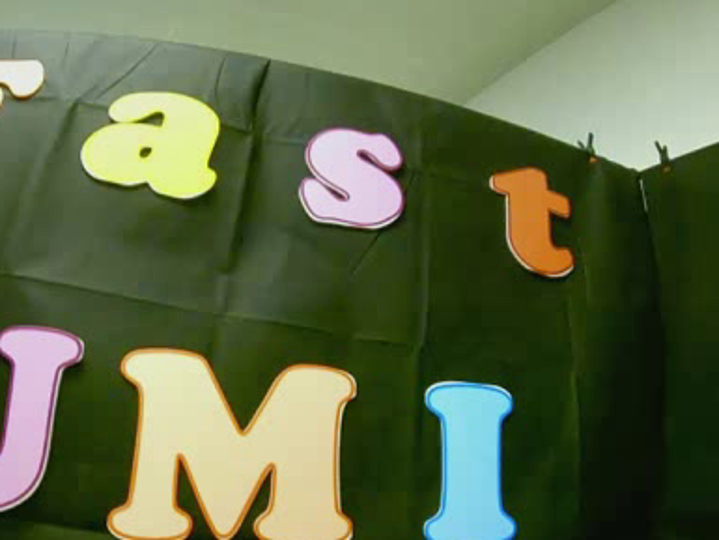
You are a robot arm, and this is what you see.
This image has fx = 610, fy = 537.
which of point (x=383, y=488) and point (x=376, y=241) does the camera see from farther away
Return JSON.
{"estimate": "point (x=376, y=241)"}

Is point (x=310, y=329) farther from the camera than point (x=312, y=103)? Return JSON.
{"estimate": false}

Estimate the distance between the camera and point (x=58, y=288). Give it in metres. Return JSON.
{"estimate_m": 0.749}

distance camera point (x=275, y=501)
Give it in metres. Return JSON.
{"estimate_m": 0.711}

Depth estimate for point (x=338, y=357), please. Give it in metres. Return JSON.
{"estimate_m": 0.838}

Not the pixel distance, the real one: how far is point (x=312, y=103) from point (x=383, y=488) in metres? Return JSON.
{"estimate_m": 0.760}

